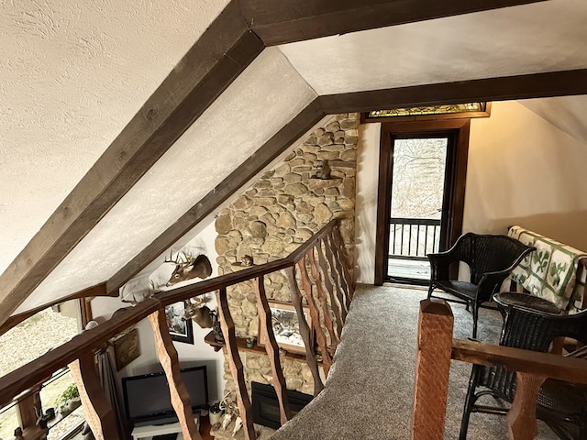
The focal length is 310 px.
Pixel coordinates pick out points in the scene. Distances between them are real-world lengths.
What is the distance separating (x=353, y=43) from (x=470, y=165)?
7.56 ft

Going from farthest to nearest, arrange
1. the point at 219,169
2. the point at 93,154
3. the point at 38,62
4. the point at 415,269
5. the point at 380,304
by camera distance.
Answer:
the point at 415,269, the point at 380,304, the point at 219,169, the point at 93,154, the point at 38,62

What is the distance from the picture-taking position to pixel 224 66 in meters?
1.40

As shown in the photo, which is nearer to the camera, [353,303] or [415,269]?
[353,303]

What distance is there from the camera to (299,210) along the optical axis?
3889mm

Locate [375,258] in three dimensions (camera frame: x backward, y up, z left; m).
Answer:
(-3.82, -0.48, -1.01)

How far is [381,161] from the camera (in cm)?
361

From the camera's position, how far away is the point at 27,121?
4.18 ft

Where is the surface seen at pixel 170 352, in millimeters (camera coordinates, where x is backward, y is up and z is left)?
(-1072, -456, 425)

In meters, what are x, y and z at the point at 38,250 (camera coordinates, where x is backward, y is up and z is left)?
(-2.01, -0.20, 1.65)

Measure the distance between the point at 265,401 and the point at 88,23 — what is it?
451 centimetres

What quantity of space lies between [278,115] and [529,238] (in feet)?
8.11

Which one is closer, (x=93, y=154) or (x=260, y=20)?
(x=260, y=20)

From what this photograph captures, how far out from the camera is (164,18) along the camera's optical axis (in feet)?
3.85

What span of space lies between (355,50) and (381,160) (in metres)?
1.92

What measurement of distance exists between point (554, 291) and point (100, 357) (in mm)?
5265

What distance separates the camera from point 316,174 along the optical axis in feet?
12.2

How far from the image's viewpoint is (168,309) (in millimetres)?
4941

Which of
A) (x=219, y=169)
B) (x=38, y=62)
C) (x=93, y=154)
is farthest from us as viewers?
(x=219, y=169)

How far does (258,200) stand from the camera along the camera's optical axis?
403 cm

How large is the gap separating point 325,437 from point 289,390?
272 centimetres

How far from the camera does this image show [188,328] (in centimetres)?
492

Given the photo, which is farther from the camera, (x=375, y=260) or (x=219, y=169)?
(x=375, y=260)
